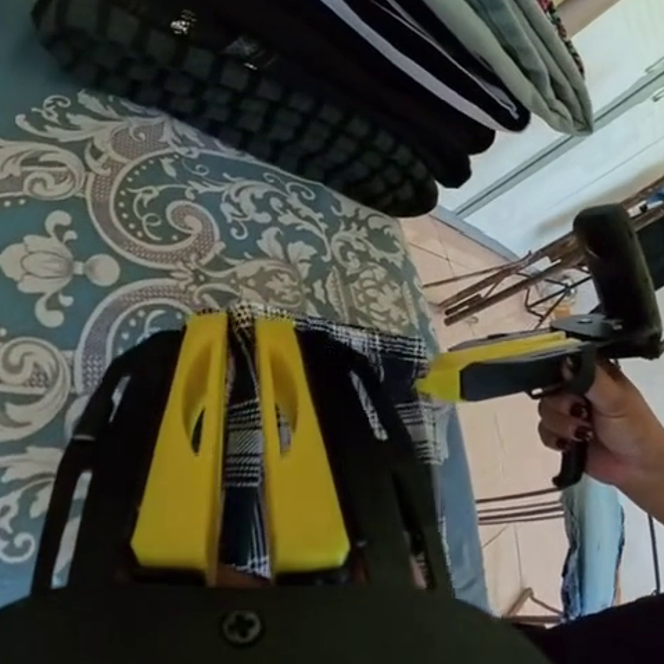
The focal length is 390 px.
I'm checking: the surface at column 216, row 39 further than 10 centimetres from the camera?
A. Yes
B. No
A.
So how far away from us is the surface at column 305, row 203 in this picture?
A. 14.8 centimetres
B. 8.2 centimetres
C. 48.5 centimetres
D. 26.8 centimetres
D.
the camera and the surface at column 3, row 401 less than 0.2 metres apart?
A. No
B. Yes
B.
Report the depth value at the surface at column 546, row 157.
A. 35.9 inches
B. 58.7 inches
B.
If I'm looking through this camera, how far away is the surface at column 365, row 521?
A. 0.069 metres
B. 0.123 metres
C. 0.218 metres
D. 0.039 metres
A.
